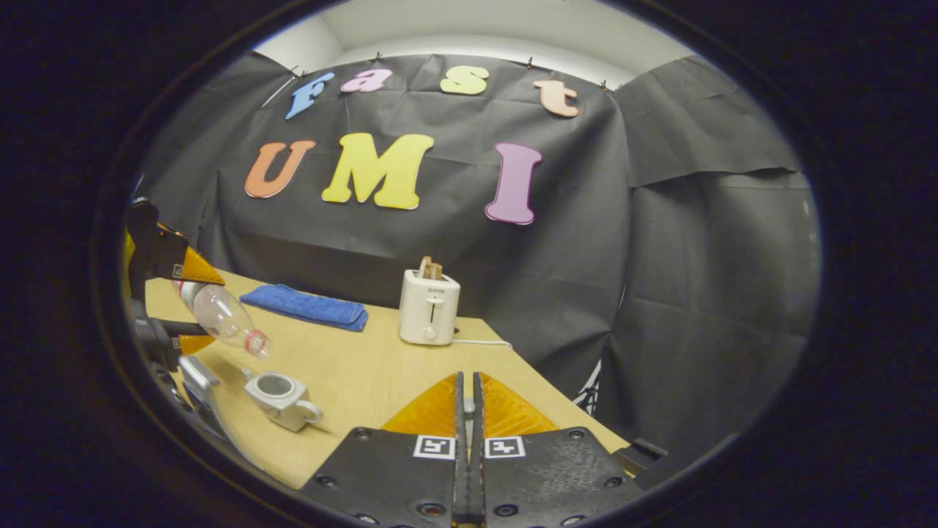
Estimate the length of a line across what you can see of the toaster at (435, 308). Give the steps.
Real size: about 12.8 cm
Endpoints: (400, 305), (455, 311)
Size in the image = sqrt((455 - 400)^2 + (311 - 305)^2) = 55 px
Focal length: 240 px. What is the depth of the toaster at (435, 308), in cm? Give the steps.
Distance = focal length * real size / size in the image = 240 * 12.8 / 55 = 55.9 cm
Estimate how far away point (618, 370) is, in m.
0.629
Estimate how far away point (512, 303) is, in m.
0.773
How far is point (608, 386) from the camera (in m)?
0.649
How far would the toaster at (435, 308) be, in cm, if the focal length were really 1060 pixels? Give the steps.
Distance = focal length * real size / size in the image = 1060 * 12.8 / 55 = 246.7 cm
